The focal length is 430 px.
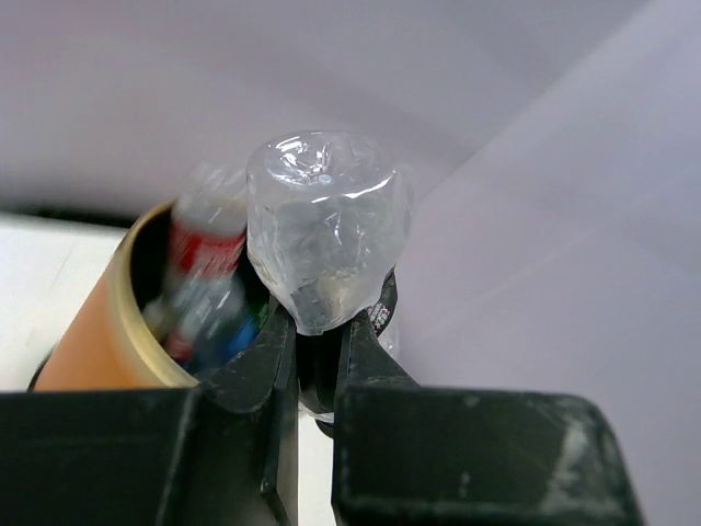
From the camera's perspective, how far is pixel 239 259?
394 millimetres

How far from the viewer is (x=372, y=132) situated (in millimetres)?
713

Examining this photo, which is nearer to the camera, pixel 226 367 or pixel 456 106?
pixel 226 367

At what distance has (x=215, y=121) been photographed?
58.6 centimetres

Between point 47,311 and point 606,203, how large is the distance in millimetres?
815

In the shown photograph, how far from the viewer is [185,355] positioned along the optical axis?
1.253ft

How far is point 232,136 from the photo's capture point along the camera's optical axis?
2.035 ft

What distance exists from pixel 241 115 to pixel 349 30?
0.18m

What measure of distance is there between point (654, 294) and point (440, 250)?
369 millimetres

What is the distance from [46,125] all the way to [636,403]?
2.926 ft

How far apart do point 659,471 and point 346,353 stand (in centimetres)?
75.9

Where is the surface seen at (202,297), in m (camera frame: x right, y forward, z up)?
(-0.122, 0.374, -0.026)

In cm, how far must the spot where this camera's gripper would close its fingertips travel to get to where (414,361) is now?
80.2

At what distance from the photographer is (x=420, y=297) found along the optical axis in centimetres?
91.0

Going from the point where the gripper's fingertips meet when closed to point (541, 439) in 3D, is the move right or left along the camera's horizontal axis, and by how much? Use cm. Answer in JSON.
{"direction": "right", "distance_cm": 2.0}

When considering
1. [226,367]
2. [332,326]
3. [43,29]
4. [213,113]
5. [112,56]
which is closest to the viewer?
[226,367]

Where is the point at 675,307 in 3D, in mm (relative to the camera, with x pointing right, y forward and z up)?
(487, 622, -59)

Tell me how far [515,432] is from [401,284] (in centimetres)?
92.1

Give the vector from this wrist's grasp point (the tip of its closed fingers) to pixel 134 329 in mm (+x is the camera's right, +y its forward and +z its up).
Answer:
(-136, 142, -26)

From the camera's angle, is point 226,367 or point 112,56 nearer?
point 226,367

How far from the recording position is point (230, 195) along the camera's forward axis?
14.31 inches

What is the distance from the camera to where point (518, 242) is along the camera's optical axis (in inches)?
30.70

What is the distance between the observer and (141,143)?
1.881 ft

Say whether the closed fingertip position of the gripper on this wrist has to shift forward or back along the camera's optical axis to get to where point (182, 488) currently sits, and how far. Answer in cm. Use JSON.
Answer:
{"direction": "back", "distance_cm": 10.8}

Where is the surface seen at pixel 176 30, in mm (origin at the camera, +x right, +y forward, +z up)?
(-180, 464, 258)

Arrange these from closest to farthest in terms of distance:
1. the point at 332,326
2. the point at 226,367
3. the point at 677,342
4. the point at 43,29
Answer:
the point at 226,367
the point at 332,326
the point at 43,29
the point at 677,342
